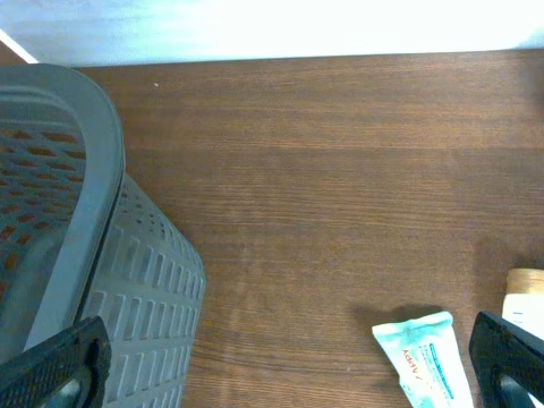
further back: the point at [456, 194] or the point at [149, 375] - The point at [456, 194]
the point at [180, 42] or the point at [243, 271] in front - The point at [243, 271]
camera depth of the point at [433, 372] - 338 mm
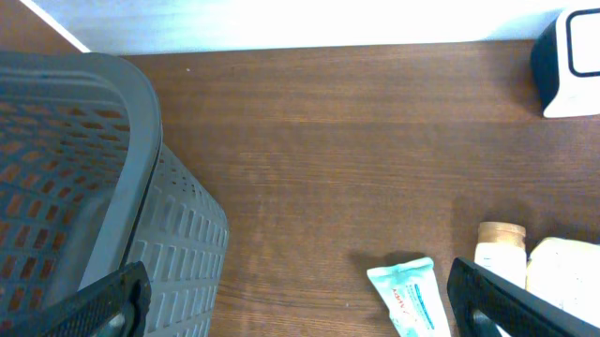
further back: the point at [207, 112] or the point at [7, 189] - The point at [207, 112]
the point at [256, 53] or the point at [578, 285] in front - The point at [578, 285]
camera depth of the point at [123, 155] - 348 mm
